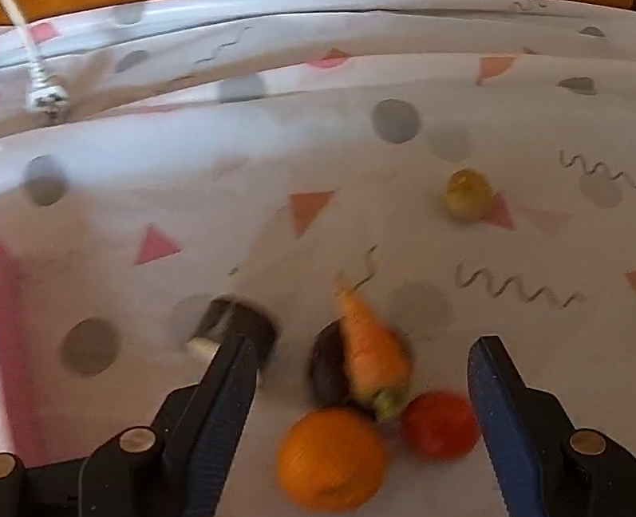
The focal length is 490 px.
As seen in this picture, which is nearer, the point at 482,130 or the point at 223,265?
the point at 223,265

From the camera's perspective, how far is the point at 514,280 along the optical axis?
0.233m

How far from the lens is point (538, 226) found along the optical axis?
0.825 feet

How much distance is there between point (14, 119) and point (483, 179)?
0.338 m

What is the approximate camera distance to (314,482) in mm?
155

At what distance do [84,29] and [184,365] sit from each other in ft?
1.014

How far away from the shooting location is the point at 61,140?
26.2 centimetres

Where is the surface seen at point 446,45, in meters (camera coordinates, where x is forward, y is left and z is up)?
(0.331, -0.094, 0.157)

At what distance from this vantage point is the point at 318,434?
0.161 meters

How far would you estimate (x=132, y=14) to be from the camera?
0.347 meters

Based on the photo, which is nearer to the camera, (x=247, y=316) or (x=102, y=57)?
(x=247, y=316)

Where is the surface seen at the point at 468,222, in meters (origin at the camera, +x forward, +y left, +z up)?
(0.256, -0.081, 0.019)

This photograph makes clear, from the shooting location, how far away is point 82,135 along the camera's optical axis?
26.4 centimetres

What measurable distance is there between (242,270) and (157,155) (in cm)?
9.4

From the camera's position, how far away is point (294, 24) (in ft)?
1.119

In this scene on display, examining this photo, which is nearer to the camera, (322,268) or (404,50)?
(322,268)

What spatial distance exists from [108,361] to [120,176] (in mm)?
115
